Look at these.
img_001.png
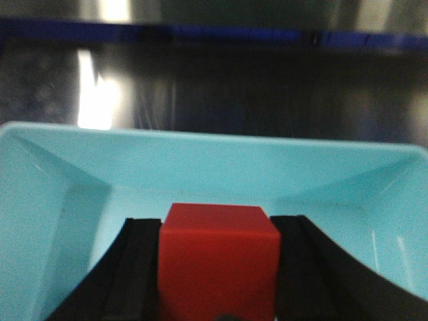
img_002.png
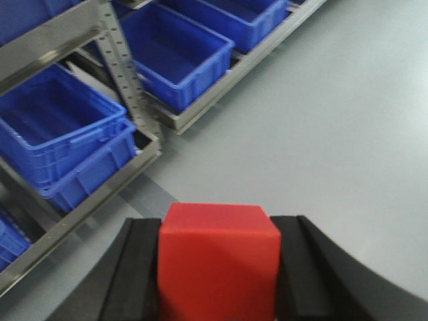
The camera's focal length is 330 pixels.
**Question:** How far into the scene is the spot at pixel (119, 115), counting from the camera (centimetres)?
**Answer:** 100.5 cm.

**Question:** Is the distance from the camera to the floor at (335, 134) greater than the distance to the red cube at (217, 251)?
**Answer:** Yes

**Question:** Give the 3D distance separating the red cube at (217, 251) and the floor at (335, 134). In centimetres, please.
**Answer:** Straight line: 151.8 cm.

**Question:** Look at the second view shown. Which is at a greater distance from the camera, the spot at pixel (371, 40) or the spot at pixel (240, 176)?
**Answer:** The spot at pixel (371, 40) is further away.

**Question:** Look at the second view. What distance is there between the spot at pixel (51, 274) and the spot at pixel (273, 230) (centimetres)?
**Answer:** Close to 130.4 cm.

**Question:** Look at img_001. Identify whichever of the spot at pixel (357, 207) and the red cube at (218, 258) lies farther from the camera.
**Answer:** The farther one is the spot at pixel (357, 207).

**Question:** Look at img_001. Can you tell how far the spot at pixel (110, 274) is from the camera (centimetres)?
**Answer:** Somewhere near 8.1 cm.

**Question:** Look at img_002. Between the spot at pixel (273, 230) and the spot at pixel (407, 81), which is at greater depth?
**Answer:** the spot at pixel (407, 81)

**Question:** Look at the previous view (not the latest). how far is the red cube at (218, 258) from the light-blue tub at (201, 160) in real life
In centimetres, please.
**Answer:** It's about 18.0 cm.

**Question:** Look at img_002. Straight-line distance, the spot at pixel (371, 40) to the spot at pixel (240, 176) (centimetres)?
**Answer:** My estimate is 112.9 cm.

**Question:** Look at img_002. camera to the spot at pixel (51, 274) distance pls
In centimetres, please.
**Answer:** About 117.6 cm from the camera.

